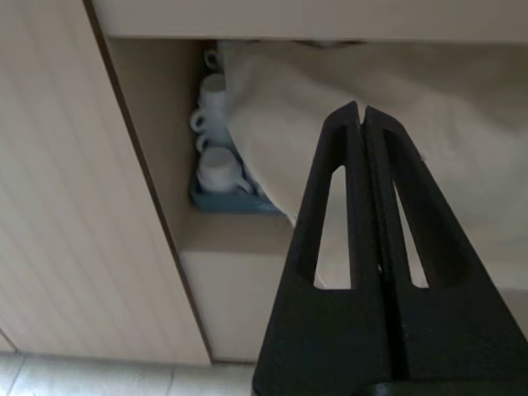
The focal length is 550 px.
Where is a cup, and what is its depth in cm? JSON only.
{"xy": [218, 164], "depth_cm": 85.1}
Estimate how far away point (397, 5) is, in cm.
51.9
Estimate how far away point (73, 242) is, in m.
0.81
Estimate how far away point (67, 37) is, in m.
0.56
